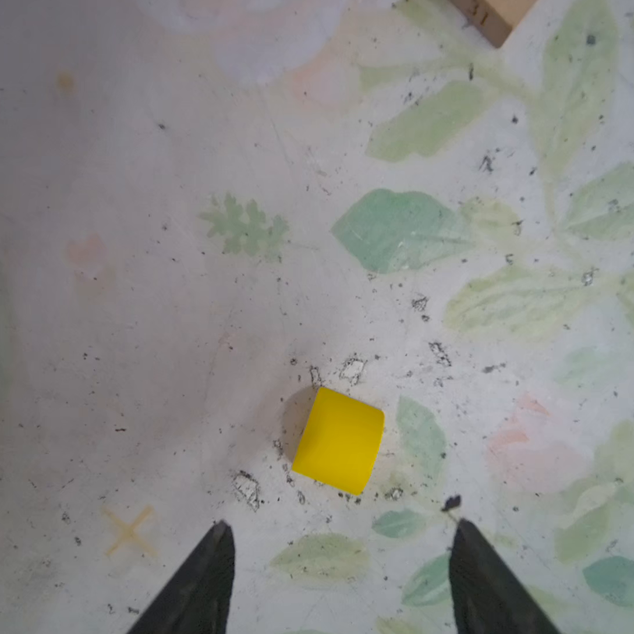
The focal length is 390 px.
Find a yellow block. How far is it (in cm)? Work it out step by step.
Position in the image: (336, 455)
Opposite edges: (304, 429), (377, 453)
Size in the image = √((377 − 304)² + (453 − 429)²) = 77 px
True size ≈ 3.0 cm
Distance from the camera = focal length × true size / size in the image = 390 × 3.0 / 77 = 15.2 cm
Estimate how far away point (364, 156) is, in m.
0.15
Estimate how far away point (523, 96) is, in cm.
14.4
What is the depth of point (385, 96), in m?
0.15
